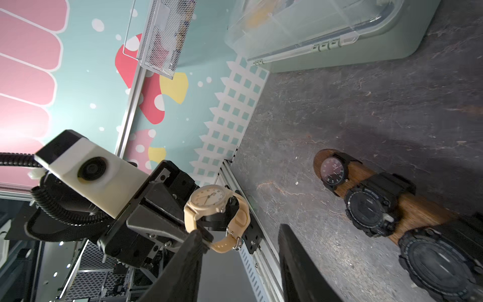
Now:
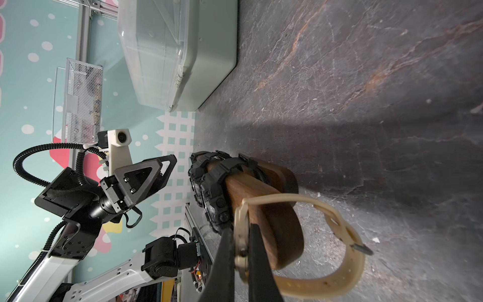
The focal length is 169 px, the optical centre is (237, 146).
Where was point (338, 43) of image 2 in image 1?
out of view
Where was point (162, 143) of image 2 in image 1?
[222, 93]
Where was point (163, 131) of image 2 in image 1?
[227, 80]
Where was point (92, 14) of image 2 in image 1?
out of view
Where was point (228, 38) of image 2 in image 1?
[426, 15]
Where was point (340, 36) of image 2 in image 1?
out of view
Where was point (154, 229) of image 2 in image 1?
[190, 173]
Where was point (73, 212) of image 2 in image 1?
moved
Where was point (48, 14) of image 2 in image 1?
out of view
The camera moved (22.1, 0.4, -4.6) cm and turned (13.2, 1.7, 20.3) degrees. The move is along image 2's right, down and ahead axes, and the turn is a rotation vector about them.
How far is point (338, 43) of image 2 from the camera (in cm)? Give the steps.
Match in image 1: out of view, so can't triangulate
Estimated depth ≈ 16.1 cm
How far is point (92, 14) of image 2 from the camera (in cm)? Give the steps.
Match in image 1: out of view, so can't triangulate
Estimated depth ≈ 63.6 cm
